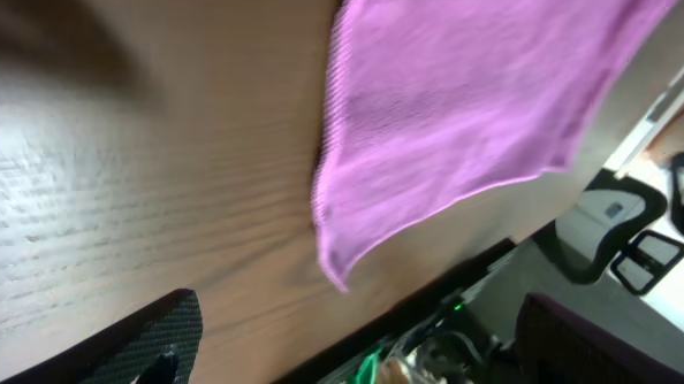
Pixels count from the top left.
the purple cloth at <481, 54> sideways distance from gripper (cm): right: 6.8
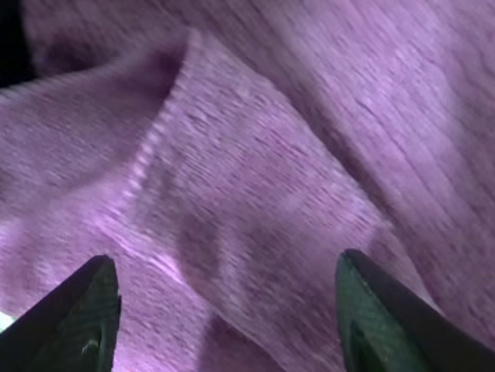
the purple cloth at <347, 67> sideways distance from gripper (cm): right: 4.5
